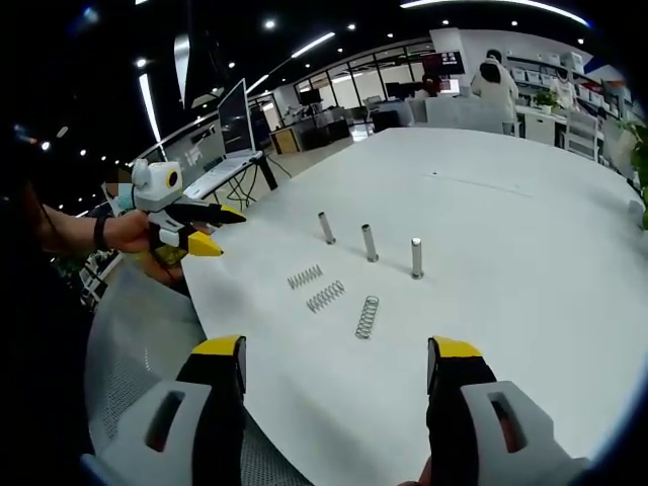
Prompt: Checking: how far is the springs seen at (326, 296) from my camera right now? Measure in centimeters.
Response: 28.6

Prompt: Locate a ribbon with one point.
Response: Ribbon not found

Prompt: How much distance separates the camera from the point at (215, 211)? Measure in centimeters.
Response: 29.3

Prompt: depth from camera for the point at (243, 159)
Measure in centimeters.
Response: 57.6

